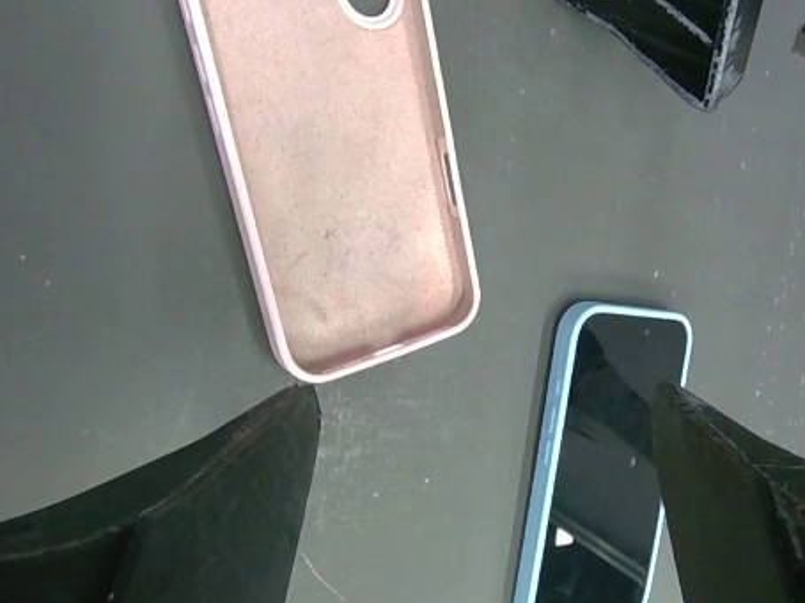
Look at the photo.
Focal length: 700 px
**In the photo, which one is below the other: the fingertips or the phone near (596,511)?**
The phone near (596,511).

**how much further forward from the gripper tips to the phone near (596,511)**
0.048m.

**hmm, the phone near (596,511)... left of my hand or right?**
Right.

